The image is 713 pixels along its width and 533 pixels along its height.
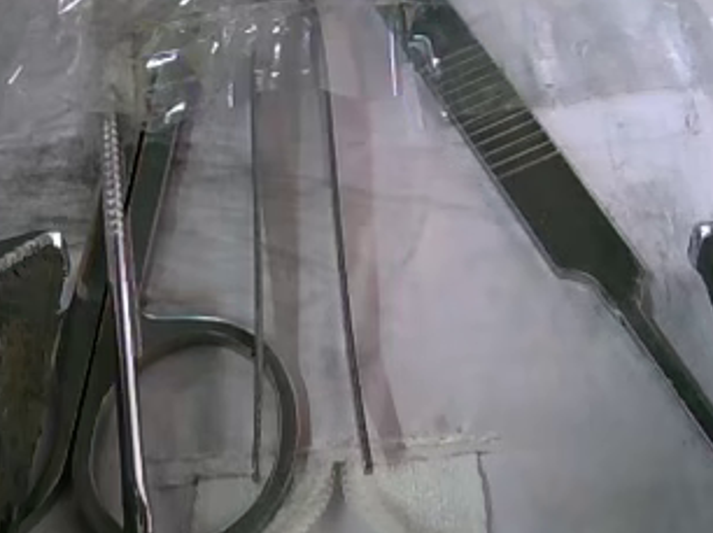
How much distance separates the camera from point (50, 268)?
0.304ft

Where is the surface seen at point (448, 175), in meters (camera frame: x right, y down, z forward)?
(0.011, -0.011, 0.108)

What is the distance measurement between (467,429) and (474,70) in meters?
0.050

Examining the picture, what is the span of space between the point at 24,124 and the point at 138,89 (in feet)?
0.051

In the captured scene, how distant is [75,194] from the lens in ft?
0.358

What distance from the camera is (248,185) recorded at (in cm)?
10.8

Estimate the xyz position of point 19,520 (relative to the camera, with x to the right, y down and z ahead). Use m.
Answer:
(-0.030, 0.023, 0.083)

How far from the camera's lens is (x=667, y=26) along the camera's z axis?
121 millimetres

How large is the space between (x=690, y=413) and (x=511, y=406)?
17mm

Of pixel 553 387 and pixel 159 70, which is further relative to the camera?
pixel 159 70

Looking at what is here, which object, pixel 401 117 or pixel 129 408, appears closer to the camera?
pixel 129 408

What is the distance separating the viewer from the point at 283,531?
0.275 ft

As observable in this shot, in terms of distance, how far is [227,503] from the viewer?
8.6cm

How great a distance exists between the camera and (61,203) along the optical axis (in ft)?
0.354

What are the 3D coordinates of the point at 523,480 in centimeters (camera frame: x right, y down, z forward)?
(1.5, 1.9, 8.6)

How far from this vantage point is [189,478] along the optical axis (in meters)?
0.087

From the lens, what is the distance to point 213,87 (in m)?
0.119

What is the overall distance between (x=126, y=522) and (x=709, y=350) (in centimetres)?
5.9

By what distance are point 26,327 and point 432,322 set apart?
0.133ft

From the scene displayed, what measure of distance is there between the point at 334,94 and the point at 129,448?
0.052 metres

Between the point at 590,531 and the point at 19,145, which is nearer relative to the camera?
the point at 590,531
